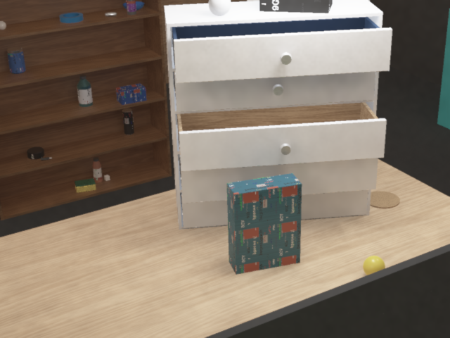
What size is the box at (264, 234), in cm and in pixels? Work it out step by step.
Real size ~ 22.7 cm
Edges: (263, 177), (266, 268)
Size in pixels = sqrt((266 - 263)**2 + (268 - 177)**2) = 91 px
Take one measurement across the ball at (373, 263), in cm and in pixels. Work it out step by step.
Real size ~ 5.1 cm
Edges: (362, 268), (383, 260)
Size in pixels = sqrt((383 - 362)**2 + (268 - 260)**2) = 22 px
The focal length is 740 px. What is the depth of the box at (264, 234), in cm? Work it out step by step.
Depth = focal length * real size / size in pixels = 740 * 22.7 / 91 = 184.6 cm
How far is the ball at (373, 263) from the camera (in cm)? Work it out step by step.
Depth = focal length * real size / size in pixels = 740 * 5.1 / 22 = 171.5 cm
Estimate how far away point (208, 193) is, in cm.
186.9
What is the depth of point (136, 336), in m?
1.59
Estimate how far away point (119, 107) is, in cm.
365.8
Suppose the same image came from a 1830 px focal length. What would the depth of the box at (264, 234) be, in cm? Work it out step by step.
Depth = focal length * real size / size in pixels = 1830 * 22.7 / 91 = 456.5 cm
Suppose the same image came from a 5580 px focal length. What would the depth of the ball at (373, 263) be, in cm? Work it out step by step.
Depth = focal length * real size / size in pixels = 5580 * 5.1 / 22 = 1293.5 cm
